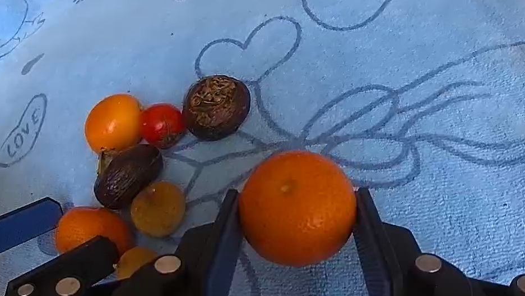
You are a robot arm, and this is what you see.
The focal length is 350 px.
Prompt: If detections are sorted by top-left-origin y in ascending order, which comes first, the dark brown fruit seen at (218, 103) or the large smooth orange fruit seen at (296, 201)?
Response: the dark brown fruit

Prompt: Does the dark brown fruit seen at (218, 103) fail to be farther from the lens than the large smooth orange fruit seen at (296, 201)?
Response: no

